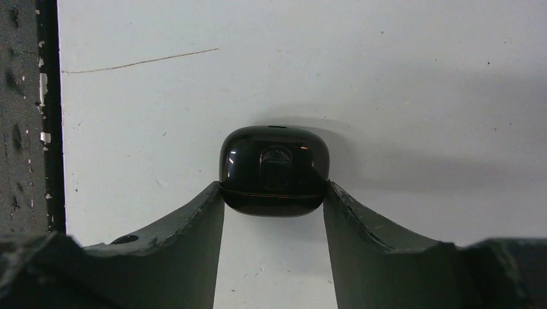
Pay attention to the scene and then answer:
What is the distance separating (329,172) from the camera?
0.502 ft

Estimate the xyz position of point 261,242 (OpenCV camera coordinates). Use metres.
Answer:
(-0.008, 0.051, 0.164)

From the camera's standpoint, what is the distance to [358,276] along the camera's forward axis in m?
0.089

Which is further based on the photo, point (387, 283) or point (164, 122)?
point (164, 122)

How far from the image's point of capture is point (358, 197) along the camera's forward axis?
158 mm

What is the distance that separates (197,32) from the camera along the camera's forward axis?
5.08 inches

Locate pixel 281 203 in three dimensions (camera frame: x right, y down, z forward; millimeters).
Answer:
(3, 23, 132)

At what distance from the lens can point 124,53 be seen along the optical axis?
0.426ft

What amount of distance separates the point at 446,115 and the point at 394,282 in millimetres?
117

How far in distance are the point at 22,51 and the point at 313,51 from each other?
135 mm

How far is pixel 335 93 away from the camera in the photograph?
141 millimetres

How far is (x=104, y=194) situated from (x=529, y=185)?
0.243 m

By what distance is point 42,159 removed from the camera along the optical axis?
14.2 centimetres

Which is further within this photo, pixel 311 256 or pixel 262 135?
pixel 311 256

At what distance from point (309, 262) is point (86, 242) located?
5.15 inches

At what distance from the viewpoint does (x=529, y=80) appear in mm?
143

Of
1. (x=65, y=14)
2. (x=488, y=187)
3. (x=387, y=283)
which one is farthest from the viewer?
(x=488, y=187)
